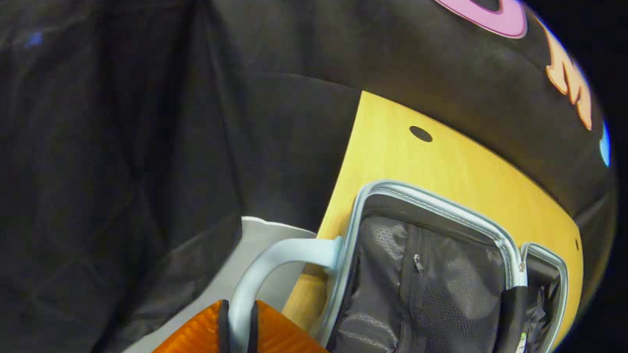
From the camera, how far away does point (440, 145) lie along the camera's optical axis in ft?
1.605

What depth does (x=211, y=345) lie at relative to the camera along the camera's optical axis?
0.072 metres

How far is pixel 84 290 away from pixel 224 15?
2.619 ft

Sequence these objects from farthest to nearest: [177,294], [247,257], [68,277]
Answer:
[247,257] → [177,294] → [68,277]

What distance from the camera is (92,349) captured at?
1.061 ft

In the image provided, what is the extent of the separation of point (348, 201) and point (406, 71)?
0.426 m

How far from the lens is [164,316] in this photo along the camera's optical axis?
0.587m

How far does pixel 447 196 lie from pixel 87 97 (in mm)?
579

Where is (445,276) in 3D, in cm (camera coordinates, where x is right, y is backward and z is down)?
(14.3, -21.1, 10.5)

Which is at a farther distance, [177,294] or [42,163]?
[177,294]

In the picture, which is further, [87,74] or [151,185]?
[151,185]

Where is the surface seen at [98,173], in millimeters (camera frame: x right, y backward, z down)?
(-355, -302, -17)

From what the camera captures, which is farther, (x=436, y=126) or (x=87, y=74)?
(x=436, y=126)

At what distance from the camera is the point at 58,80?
0.565 feet

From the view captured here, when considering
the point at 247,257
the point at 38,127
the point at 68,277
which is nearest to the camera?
the point at 38,127

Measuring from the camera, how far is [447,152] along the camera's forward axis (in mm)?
476

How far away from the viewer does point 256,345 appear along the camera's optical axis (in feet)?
0.256

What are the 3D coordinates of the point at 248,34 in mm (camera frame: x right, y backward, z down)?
(-128, -511, -404)

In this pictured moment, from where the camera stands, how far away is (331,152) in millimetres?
771

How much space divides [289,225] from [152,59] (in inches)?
36.74

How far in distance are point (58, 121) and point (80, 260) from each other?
309 mm

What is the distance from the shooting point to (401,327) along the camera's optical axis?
0.536ft

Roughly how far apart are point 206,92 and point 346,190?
465 mm
